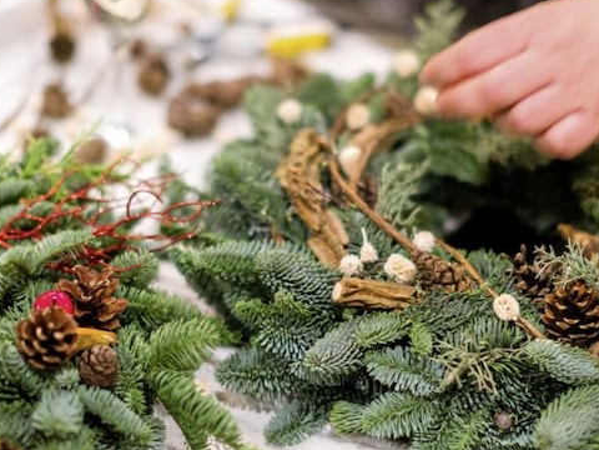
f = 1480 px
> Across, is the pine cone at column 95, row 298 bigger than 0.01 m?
yes
